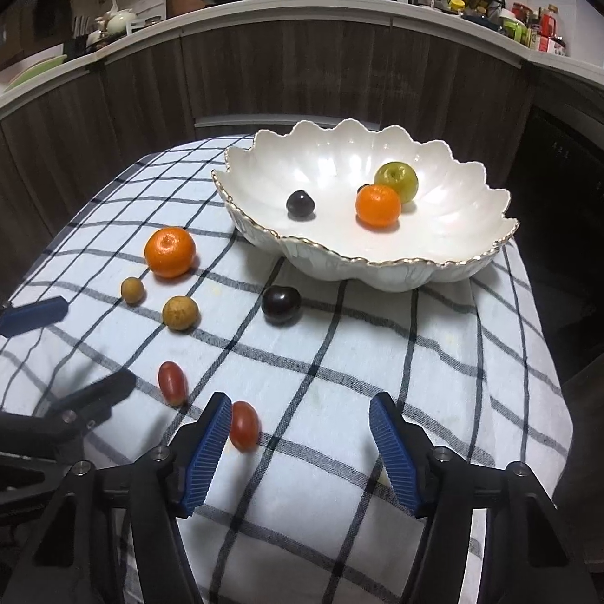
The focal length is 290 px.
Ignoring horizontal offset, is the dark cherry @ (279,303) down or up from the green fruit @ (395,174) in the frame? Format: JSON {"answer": "down"}
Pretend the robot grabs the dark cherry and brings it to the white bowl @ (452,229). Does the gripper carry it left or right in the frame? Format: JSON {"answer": "right"}
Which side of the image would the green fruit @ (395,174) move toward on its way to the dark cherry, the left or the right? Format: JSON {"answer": "left"}
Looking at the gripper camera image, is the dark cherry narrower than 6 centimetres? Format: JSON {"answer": true}
